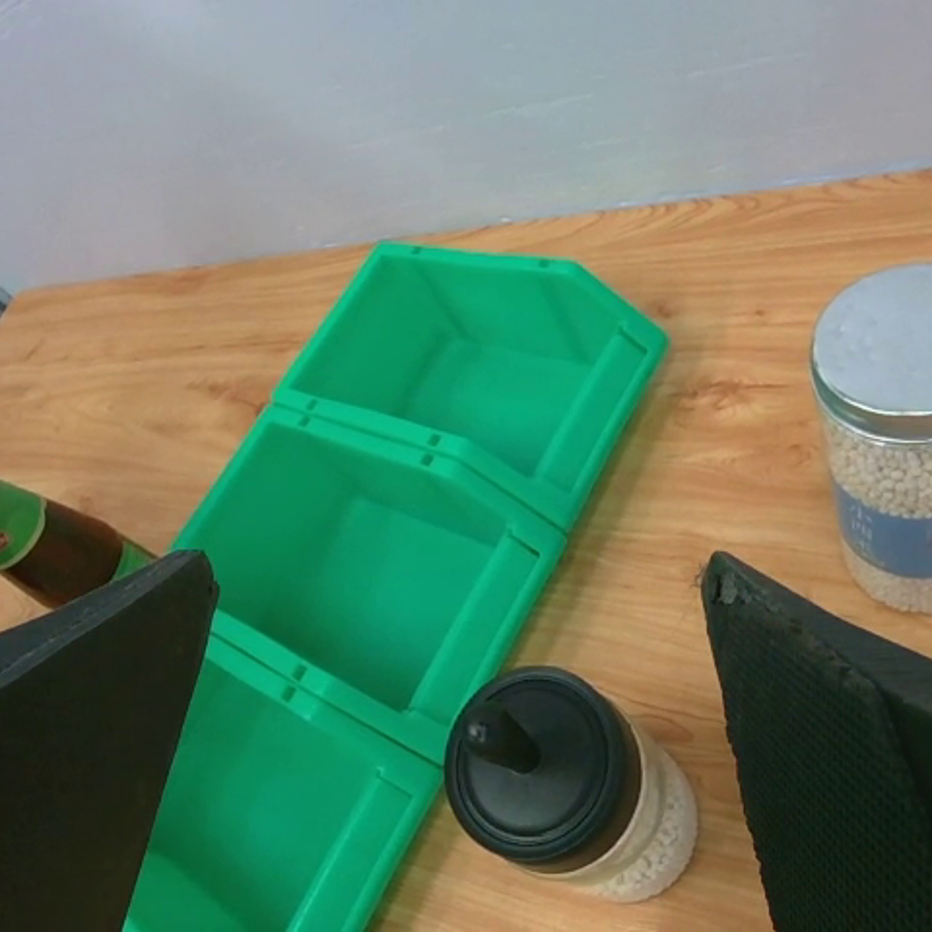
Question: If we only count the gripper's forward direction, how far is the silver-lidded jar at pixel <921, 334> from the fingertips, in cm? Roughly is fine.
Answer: The silver-lidded jar at pixel <921, 334>: 10 centimeters.

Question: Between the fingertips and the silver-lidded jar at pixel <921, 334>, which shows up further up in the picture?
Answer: The silver-lidded jar at pixel <921, 334> is further up in the picture.

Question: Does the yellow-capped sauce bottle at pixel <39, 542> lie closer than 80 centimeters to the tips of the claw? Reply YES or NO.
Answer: YES

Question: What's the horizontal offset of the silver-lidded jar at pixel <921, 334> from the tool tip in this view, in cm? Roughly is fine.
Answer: Close to 13 centimeters right.

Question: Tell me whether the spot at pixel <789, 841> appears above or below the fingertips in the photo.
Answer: The spot at pixel <789, 841> appears below the fingertips in the photo.

